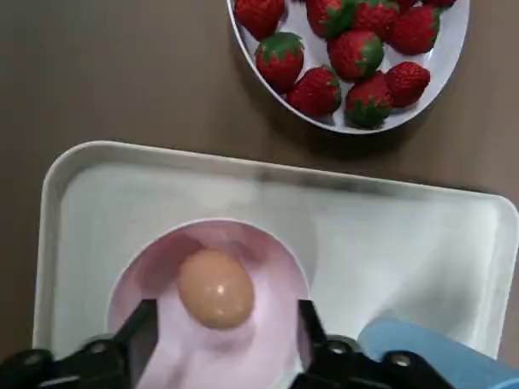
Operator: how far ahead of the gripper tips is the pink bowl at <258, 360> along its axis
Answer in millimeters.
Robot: 64 millimeters
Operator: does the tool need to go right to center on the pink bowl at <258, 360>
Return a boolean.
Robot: true
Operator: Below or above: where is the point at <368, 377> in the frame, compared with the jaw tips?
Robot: below
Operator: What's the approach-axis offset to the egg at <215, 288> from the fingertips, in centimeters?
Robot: 1.3 centimeters
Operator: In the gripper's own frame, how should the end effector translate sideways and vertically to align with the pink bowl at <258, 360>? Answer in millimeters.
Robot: right 15 millimeters and down 61 millimeters
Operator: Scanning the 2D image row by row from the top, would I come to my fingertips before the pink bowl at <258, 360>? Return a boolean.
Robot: true
